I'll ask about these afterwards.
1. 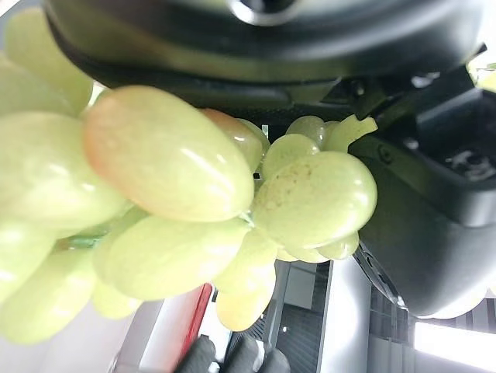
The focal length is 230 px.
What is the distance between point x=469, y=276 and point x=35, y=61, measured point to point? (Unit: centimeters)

Approximately 13.3 centimeters

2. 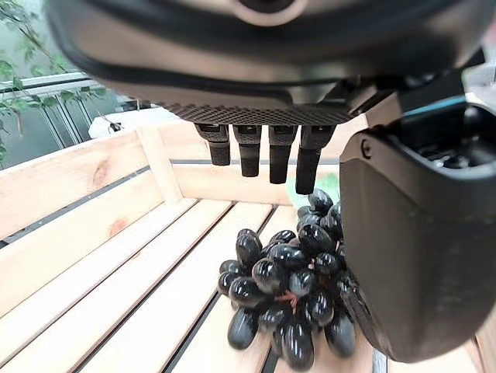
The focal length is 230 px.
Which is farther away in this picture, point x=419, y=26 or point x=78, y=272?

Point x=78, y=272

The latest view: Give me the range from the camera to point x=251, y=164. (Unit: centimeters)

Approximately 15.4 centimeters

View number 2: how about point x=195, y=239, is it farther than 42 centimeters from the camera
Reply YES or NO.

NO

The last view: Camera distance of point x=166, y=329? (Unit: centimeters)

Approximately 19.4 centimeters

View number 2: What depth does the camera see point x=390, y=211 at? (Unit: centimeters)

Approximately 6.4 centimeters

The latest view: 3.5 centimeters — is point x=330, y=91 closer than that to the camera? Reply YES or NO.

NO

